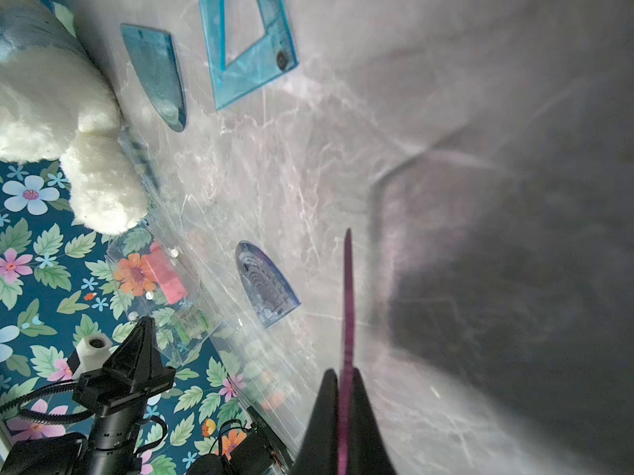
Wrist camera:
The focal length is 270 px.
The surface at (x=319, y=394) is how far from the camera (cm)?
8.1 cm
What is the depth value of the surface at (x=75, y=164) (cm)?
30.3 cm
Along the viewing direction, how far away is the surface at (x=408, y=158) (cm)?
6.3 cm
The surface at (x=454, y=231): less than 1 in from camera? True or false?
false
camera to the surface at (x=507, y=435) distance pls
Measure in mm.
74 mm
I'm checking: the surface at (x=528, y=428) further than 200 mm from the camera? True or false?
false
